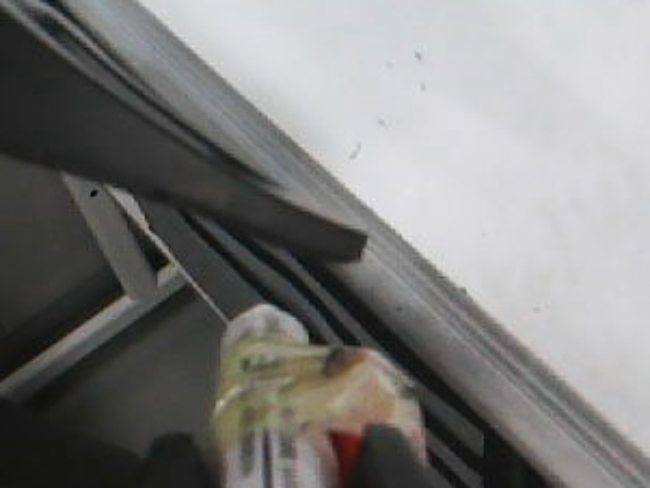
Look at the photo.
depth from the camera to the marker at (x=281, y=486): 10 cm.
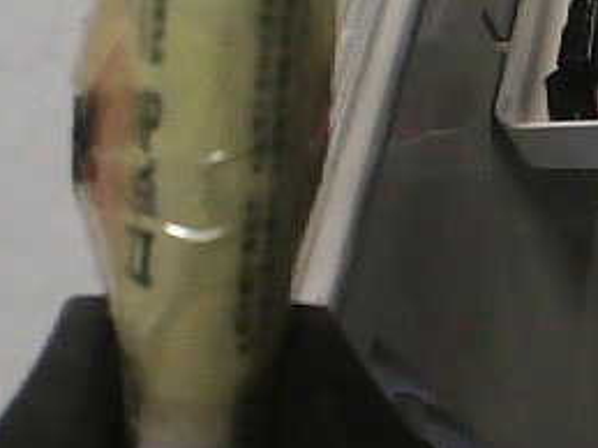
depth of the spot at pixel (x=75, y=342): 10 cm.
